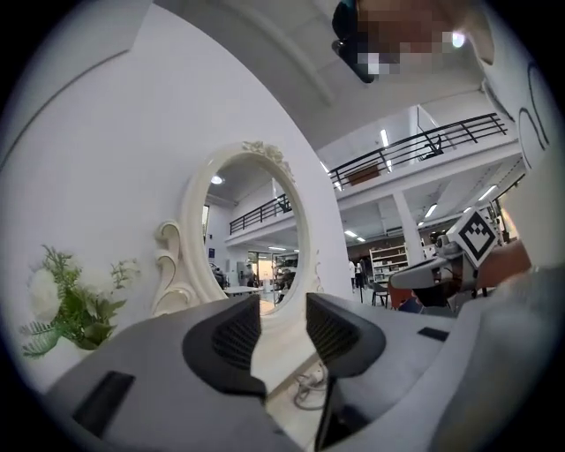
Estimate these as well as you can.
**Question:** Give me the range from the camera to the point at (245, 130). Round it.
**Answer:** The z-distance from the camera to the point at (245, 130) is 19 in.

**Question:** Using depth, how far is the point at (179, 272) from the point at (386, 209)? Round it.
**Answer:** The segment joining the point at (179, 272) and the point at (386, 209) has a length of 178 in.

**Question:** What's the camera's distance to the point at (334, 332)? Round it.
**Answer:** The distance between the lens and the point at (334, 332) is 3 in.

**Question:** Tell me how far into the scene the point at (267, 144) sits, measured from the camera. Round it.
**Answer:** The point at (267, 144) has a depth from the camera of 20 in.

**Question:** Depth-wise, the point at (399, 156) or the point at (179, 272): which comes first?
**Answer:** Out of the point at (399, 156) and the point at (179, 272), closest to the camera is the point at (179, 272).

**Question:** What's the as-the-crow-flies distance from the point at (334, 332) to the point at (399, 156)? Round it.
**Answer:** Going straight from the point at (334, 332) to the point at (399, 156) covers 179 in.

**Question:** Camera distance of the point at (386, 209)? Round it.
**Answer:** The scene depth at the point at (386, 209) is 130 in.

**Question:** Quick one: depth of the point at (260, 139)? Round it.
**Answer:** The distance from the camera to the point at (260, 139) is 22 in.

